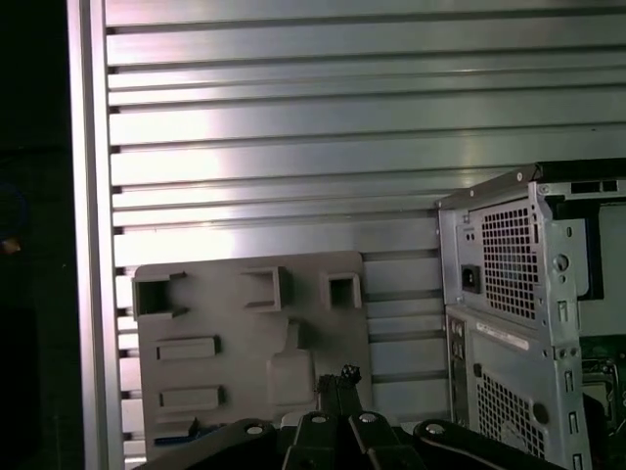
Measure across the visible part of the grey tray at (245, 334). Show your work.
True size ≈ 21.8 cm
Opposite edges: (140, 363), (369, 344)
Apparent size = √((369 - 140)² + (363 - 344)²) = 230 px
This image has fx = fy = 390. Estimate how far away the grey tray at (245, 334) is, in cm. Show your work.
Depth = focal length × true size / apparent size = 390 × 21.8 / 230 = 37.0 cm
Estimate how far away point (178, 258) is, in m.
0.38
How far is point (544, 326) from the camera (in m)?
0.21
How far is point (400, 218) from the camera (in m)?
0.38
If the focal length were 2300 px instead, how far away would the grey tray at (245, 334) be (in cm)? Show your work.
Depth = focal length × true size / apparent size = 2300 × 21.8 / 230 = 218.0 cm
